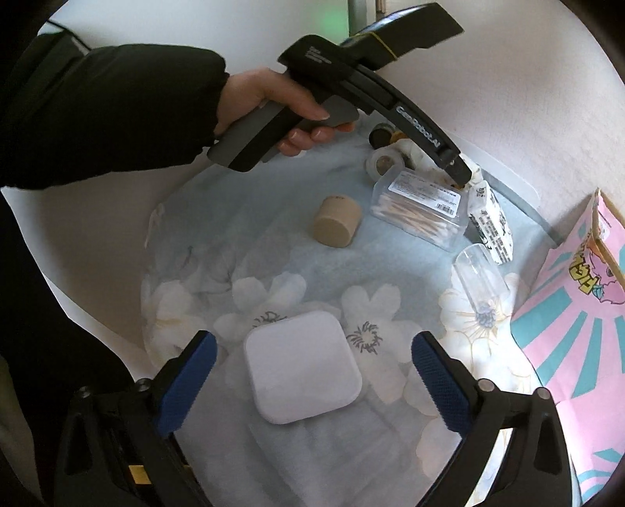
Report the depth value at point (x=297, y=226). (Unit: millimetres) That's 188 mm.
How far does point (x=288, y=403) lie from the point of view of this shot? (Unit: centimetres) Depth: 11.0 cm.
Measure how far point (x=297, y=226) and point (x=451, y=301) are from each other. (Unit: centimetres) They're about 12.7 cm apart.
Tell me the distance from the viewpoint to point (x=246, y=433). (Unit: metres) It's roughly 0.099 m from the lens.
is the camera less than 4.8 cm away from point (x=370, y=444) no
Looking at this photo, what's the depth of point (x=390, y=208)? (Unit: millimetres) Somewhere near 178 mm.
